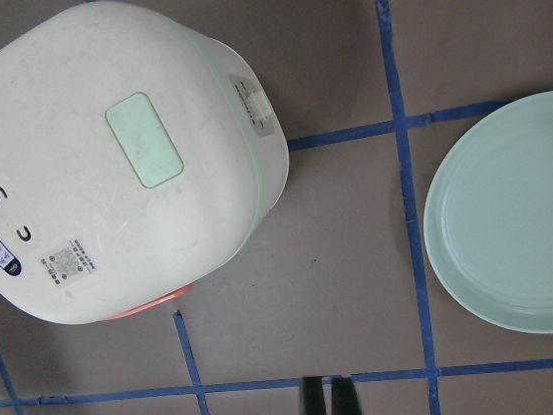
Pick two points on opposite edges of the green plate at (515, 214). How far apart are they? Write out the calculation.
Real size ≈ 19.4 cm
Edges: (515, 102), (515, 329)
Apparent size = 329 - 102 = 227 px
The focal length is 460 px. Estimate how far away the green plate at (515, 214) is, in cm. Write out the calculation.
Distance from the camera = focal length · real size / apparent size = 460 · 19.4 / 227 = 39.3 cm
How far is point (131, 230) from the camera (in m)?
0.248
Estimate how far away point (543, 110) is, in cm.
35.1
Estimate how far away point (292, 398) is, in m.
0.487
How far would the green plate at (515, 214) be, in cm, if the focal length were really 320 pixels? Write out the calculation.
Distance from the camera = focal length · real size / apparent size = 320 · 19.4 / 227 = 27.3 cm
